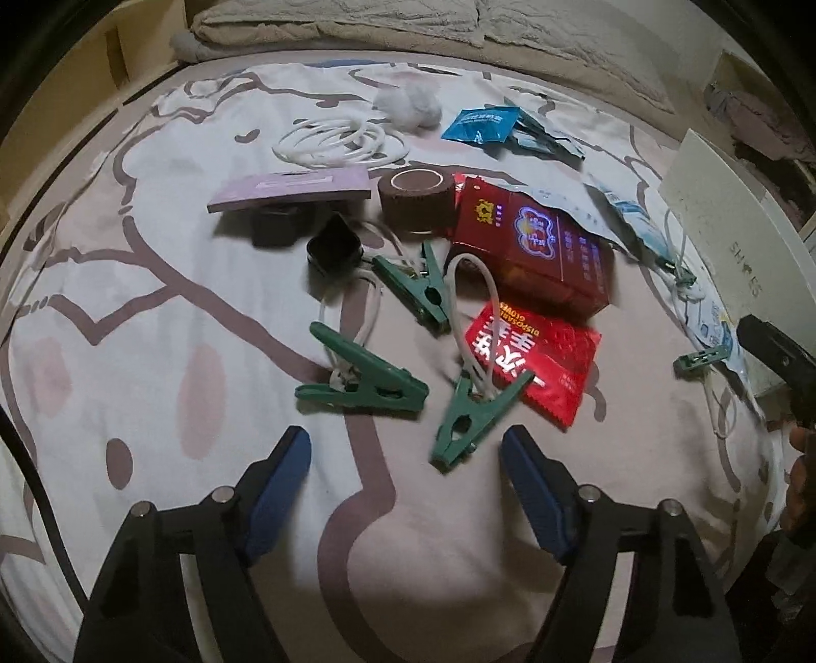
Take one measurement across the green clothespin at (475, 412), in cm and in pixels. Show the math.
Real span ~ 2.1 cm
Edges: (453, 393), (493, 427)
Span in the image = sqrt((493 - 453)**2 + (427 - 393)**2) = 52 px
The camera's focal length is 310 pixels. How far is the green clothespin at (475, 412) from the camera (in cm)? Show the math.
Distance from the camera = focal length * real span / span in the image = 310 * 2.1 / 52 = 12.5 cm
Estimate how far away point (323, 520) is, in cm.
10.0
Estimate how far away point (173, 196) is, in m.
0.166
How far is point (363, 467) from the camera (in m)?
0.112
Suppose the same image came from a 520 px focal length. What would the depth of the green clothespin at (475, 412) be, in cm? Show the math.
Distance from the camera = focal length * real span / span in the image = 520 * 2.1 / 52 = 21.0 cm
